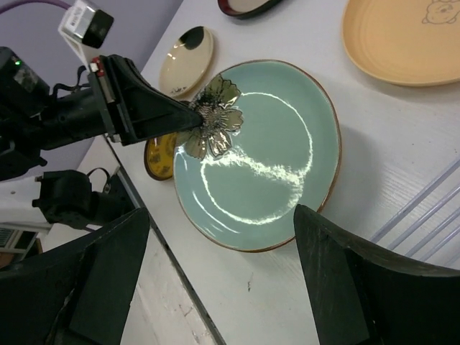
Relative to the gripper's fingertips, which is farther away, the teal plate near x=262, y=156 or the peach-orange plate near x=403, y=42? peach-orange plate
If the teal plate near x=262, y=156 were picked up and set down at the dish rack near x=432, y=236, which way would it have moved across the image: left or right? right
Answer up or down. In the frame, which way is the dish rack near x=432, y=236 from the teal plate near x=262, y=156? down
